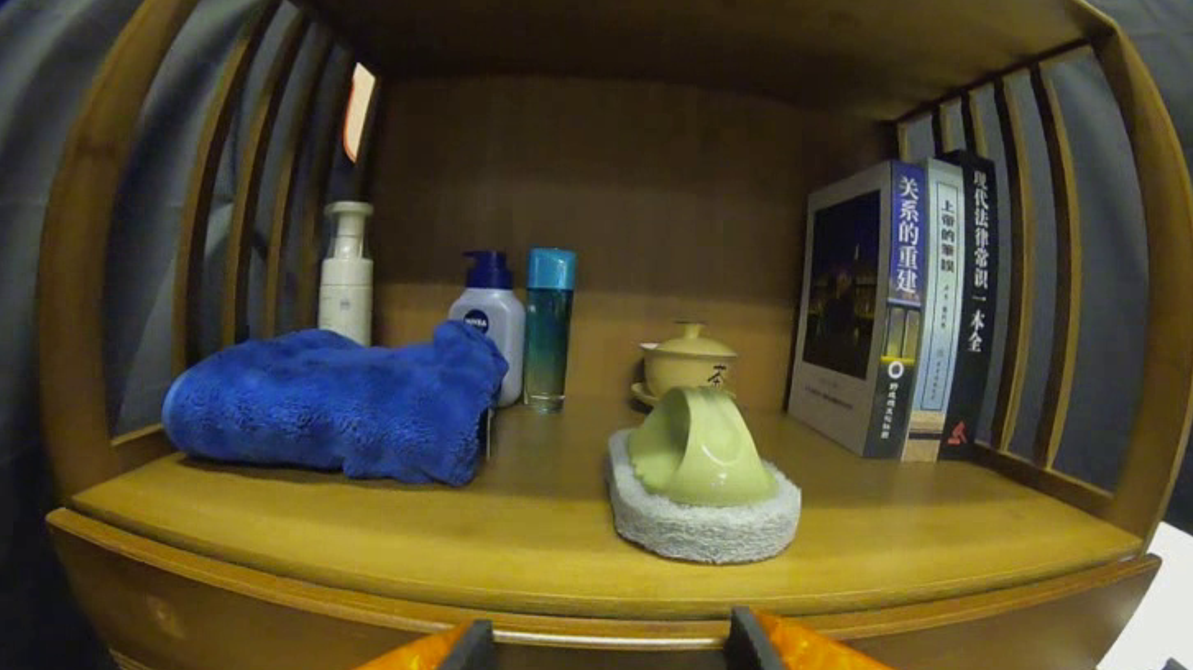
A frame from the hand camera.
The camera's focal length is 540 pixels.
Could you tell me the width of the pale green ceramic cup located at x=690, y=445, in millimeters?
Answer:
I'd put it at 45 mm.
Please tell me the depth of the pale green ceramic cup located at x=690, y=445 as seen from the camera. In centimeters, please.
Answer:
About 19.5 cm from the camera.
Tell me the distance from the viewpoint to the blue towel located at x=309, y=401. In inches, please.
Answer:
About 8.2 in from the camera.
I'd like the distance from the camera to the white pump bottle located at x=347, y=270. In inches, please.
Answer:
Close to 14.6 in.
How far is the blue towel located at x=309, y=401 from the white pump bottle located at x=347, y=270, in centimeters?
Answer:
That's roughly 21.7 cm.
